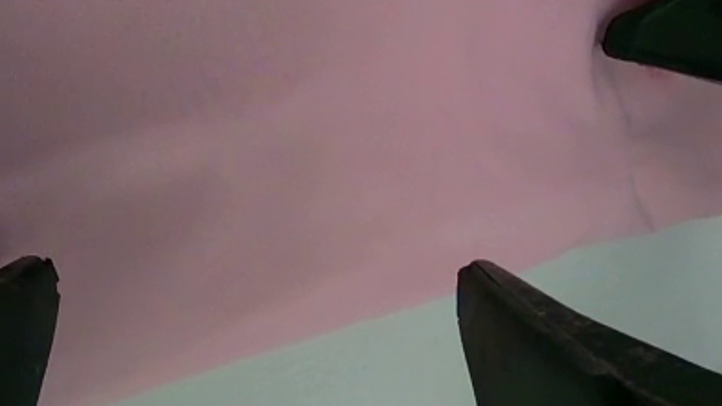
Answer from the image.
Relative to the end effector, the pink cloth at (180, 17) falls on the left.
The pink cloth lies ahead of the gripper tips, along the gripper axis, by 54mm.
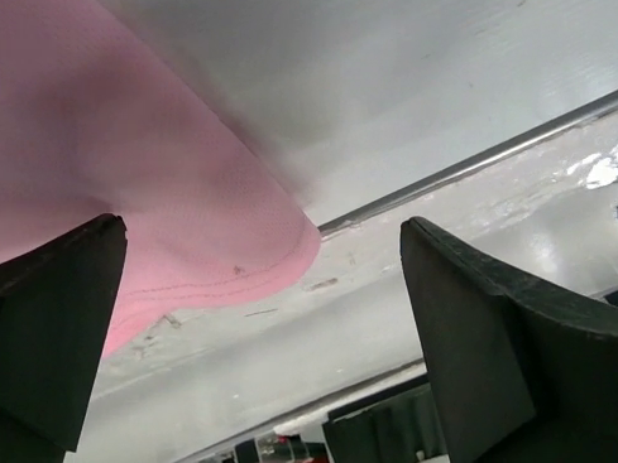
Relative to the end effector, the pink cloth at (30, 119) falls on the left.
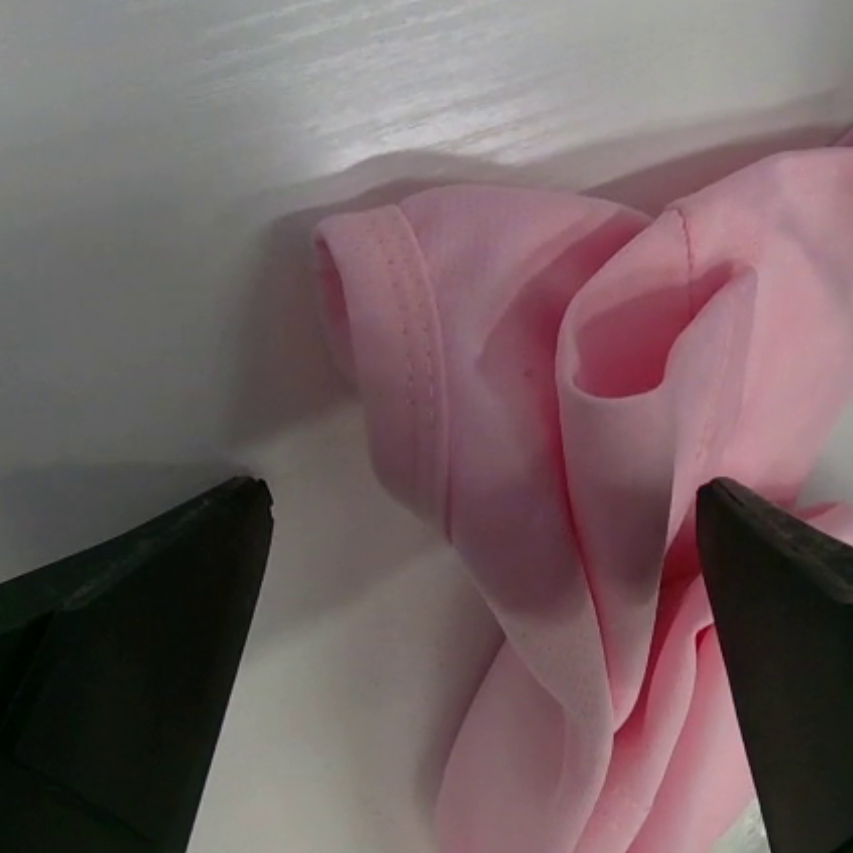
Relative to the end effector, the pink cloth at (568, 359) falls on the right.
